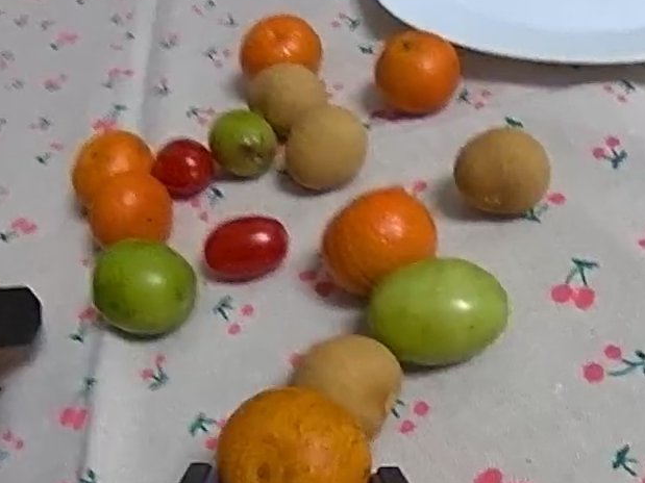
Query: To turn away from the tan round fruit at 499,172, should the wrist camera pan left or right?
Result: left
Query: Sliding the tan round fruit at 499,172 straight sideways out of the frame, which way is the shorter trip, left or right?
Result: right
